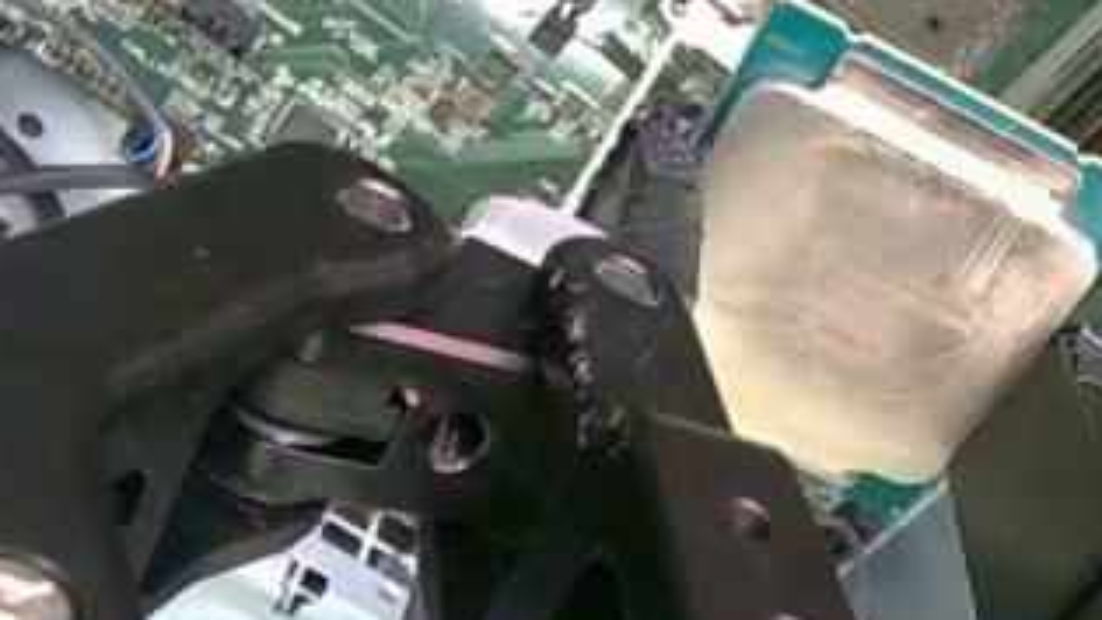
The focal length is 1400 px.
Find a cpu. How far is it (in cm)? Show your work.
Location: (883, 243)
Opposite edges: (698, 176), (1031, 356)
Apparent size = sqrt((1031 - 698)**2 + (356 - 176)**2) = 379 px
Real size ~ 4.1 cm
Depth = focal length * real size / apparent size = 1400 * 4.1 / 379 = 15.1 cm
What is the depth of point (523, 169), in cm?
29.8
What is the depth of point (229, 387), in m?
0.098
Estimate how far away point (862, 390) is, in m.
0.154
